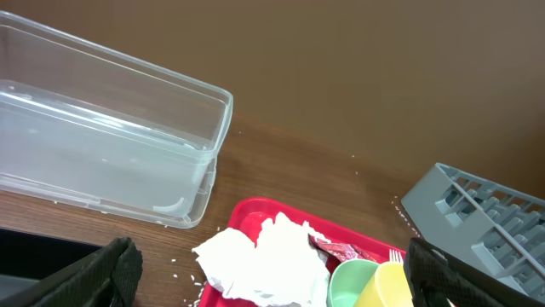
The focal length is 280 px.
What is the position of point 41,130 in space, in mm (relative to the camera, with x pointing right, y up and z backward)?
(-204, 21, -241)

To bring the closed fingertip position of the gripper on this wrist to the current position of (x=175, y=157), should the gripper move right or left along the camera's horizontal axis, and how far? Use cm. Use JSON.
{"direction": "left", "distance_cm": 9.1}

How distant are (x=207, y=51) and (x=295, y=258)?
0.425 meters

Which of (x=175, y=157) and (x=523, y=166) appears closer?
(x=175, y=157)

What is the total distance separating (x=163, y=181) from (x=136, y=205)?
4.5cm

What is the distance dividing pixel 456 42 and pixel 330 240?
19.09 inches

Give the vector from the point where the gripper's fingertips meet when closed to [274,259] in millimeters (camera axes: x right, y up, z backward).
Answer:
(3, -83, -210)

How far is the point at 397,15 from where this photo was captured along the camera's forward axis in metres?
0.523

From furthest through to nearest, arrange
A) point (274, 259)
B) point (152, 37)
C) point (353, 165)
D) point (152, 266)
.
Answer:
point (353, 165) > point (152, 37) > point (274, 259) > point (152, 266)

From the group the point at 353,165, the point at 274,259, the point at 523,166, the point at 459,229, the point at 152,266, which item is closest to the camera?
the point at 152,266

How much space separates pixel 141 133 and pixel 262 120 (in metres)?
0.278

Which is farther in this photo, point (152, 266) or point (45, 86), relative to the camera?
point (45, 86)

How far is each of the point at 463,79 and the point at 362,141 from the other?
24.8 cm

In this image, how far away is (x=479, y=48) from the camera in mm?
559

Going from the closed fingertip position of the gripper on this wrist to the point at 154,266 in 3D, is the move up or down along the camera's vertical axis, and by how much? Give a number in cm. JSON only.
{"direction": "down", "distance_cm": 7.1}

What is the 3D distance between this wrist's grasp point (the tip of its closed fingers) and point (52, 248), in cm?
19.4

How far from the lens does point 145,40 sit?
532 millimetres

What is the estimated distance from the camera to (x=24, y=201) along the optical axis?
0.849 ft

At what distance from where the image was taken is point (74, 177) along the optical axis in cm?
27.2

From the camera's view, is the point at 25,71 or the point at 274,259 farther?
the point at 25,71

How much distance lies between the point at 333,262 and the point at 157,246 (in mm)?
207

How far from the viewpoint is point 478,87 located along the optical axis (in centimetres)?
60.1

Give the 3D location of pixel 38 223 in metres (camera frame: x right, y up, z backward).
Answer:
(-0.211, -0.063, -0.247)

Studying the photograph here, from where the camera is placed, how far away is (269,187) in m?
0.430

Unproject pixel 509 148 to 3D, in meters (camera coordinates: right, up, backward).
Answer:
(0.595, 0.014, -0.688)

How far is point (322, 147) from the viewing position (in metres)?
0.636

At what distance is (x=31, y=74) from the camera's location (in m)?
0.389
